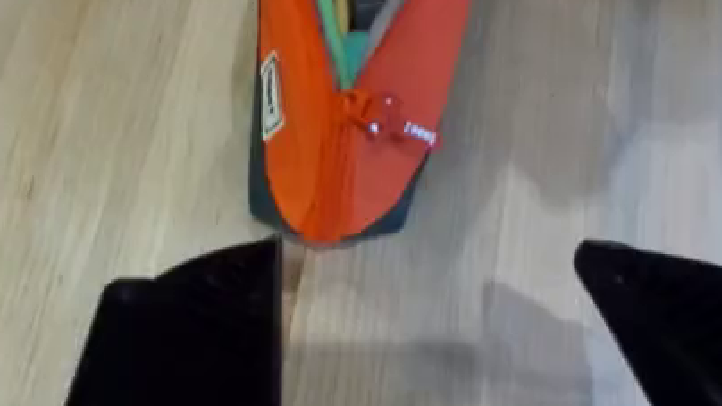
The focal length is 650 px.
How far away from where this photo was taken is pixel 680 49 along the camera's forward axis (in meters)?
0.366

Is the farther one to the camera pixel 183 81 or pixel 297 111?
pixel 183 81

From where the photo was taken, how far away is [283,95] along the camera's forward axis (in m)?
0.281

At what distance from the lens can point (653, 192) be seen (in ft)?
1.121

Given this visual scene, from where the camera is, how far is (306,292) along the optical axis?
1.029ft

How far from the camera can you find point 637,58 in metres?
0.363

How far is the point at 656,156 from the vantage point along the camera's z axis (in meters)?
0.347

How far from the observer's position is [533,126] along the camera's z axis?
1.140ft

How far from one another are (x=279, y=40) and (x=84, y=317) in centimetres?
16.1

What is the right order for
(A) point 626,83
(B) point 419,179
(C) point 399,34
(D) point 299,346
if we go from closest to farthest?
(C) point 399,34 < (D) point 299,346 < (B) point 419,179 < (A) point 626,83

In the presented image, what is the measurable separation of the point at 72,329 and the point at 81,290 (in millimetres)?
19

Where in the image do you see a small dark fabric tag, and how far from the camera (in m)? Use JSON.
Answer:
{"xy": [274, 93], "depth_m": 0.291}

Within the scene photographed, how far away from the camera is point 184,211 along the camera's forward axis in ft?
1.053

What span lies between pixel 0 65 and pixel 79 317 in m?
0.148

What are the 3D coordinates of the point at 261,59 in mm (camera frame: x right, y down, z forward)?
(-48, -68, 307)

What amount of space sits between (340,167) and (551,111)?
0.145 meters

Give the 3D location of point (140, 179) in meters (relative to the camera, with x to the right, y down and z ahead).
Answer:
(-0.113, -0.012, 0.324)

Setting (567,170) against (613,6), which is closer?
(567,170)
